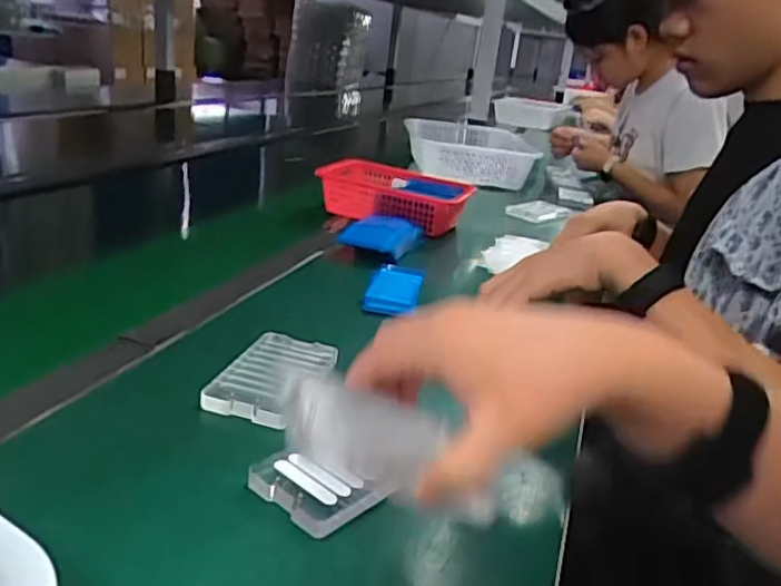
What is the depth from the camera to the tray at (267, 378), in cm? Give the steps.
Edge pixels: (199, 405), (338, 351)
Physical size across the view ≈ 11.8 cm
Apparent size = √((338 − 199)² + (405 − 351)²) = 149 px
Focal length ≈ 680 px
Depth = focal length × physical size ÷ apparent size = 680 × 11.8 ÷ 149 = 53.9 cm
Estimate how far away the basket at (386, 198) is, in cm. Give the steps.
Edge pixels: (315, 175), (464, 207)
Physical size across the view ≈ 24.0 cm
Apparent size = √((464 − 315)² + (207 − 175)²) = 152 px
Depth = focal length × physical size ÷ apparent size = 680 × 24.0 ÷ 152 = 107.4 cm
